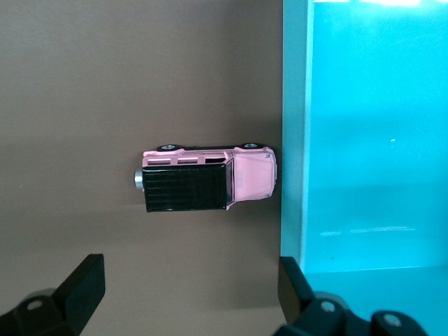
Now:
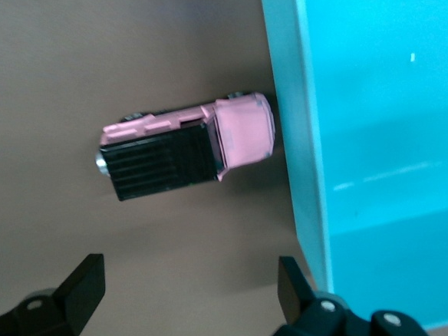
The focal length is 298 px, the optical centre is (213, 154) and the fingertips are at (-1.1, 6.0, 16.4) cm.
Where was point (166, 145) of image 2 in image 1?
[193, 176]
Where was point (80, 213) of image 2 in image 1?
[105, 215]
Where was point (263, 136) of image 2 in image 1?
[266, 181]
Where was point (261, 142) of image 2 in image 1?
[264, 185]
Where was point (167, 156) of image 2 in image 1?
[192, 184]
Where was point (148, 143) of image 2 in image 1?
[179, 172]
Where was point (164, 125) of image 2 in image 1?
[193, 160]
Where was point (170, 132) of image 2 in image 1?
[197, 166]
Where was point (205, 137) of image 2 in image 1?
[223, 175]
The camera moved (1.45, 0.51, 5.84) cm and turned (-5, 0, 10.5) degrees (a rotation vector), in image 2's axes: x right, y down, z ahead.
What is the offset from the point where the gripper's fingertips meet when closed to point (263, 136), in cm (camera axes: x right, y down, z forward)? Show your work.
Same point in image 1: (266, 181)
Lens distortion: small, but there's too little parallax to triangulate reliably
Estimated depth: about 21.9 cm
Right of the camera = (x - centre x) * depth / focal length = (263 - 213) * 21.9 / 298 = 3.7 cm
Down from the camera = (y - centre y) * depth / focal length = (136 - 154) * 21.9 / 298 = -1.3 cm
From the fingertips = (right, down, depth) - fingertips = (3.7, -1.3, 21.9) - (-1.1, 6.0, 16.4) = (4.8, -7.3, 5.5) cm
Between the fingers? no
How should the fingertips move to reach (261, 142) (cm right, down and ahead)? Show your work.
Same point in image 1: (264, 185)
Lens distortion: small
Without the rotation = (264, 185) rotated by (5, 0, -10.5) degrees = (266, 149)
Parallax in y = 149 - 142 = 7 px, too small to triangulate
Estimated depth: about 22.0 cm
Right of the camera = (x - centre x) * depth / focal length = (261 - 213) * 22.0 / 298 = 3.5 cm
Down from the camera = (y - centre y) * depth / focal length = (142 - 154) * 22.0 / 298 = -0.9 cm
From the fingertips = (right, down, depth) - fingertips = (3.5, -0.9, 22.0) - (-1.1, 6.0, 16.4) = (4.6, -6.9, 5.6) cm
Between the fingers? no
